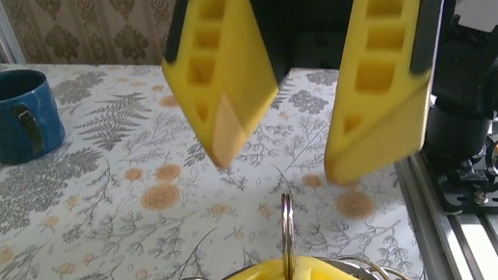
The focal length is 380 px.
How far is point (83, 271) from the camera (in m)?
0.318
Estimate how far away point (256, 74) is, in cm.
14.6
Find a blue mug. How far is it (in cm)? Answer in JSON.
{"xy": [17, 125], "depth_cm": 41.0}
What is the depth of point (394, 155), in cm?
11.4
